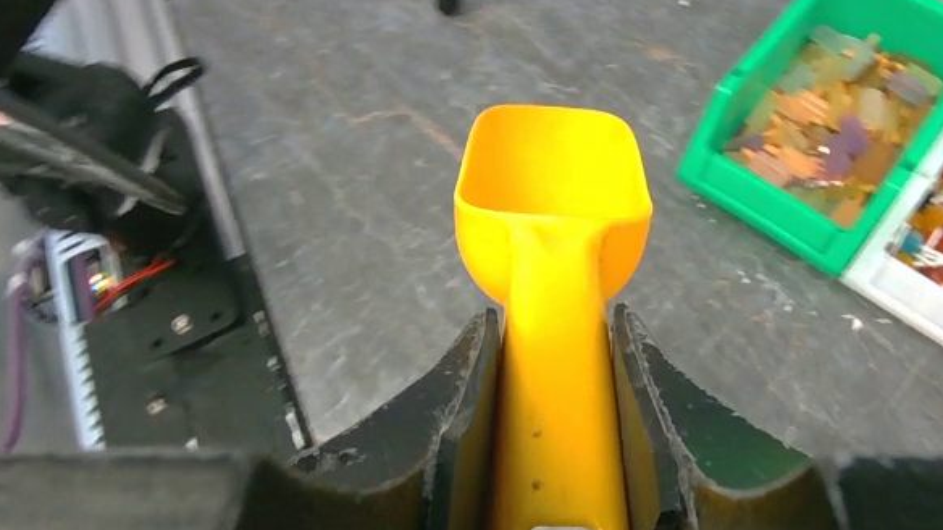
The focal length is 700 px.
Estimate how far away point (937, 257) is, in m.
0.422
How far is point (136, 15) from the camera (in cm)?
59.1
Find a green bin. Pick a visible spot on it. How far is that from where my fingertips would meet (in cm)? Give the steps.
Where the fingertips would meet: at (559, 326), depth ≈ 15.0 cm
Green bin: at (725, 167), depth ≈ 43.6 cm
Ahead = object depth - fingertip depth = 43.6 - 15.0 = 28.6 cm
Right of the fingertips ≈ 10.1 cm
Down from the fingertips ≈ -6.7 cm
Straight-line distance = √(ahead² + right² + down²) = √(28.6² + 10.1² + (-6.7)²) = 31.1 cm
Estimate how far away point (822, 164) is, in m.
0.460
